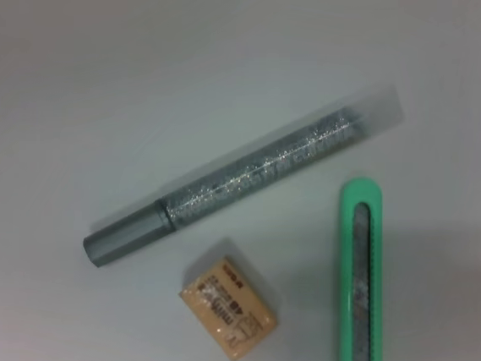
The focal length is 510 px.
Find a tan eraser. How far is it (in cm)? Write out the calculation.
Pixel: (227, 311)
Edges: (202, 273), (258, 343)
Size in pixels = √((258 - 202)² + (343 - 273)²) = 90 px
True size ≈ 3.2 cm
Depth = focal length · true size / size in pixels = 510 · 3.2 / 90 = 18.1 cm
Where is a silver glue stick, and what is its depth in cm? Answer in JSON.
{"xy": [227, 189], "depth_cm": 19.0}
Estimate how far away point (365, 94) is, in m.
0.204
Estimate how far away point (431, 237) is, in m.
0.197
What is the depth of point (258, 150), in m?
0.194
